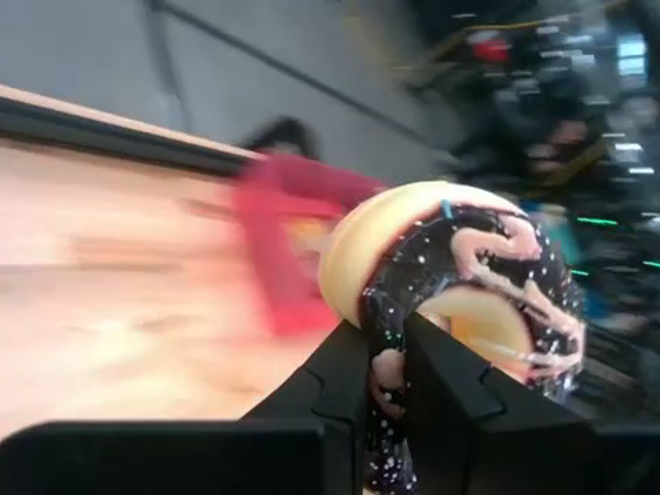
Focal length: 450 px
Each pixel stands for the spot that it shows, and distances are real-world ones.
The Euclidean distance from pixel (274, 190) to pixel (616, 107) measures 452.4 centimetres.
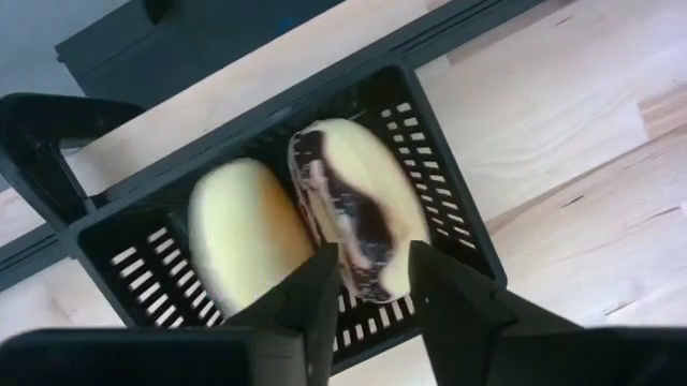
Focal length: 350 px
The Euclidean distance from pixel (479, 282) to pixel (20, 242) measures 21.7 centimetres.
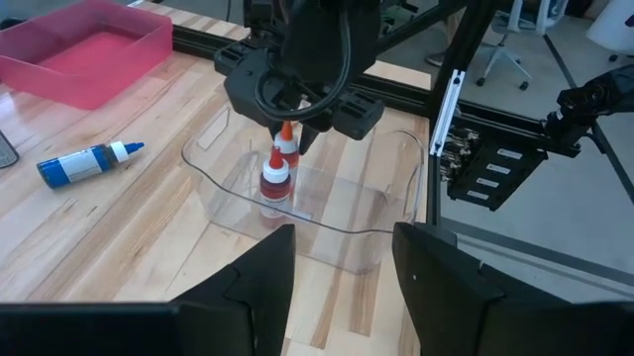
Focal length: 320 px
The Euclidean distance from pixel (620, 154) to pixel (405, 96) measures 255.6 centimetres.
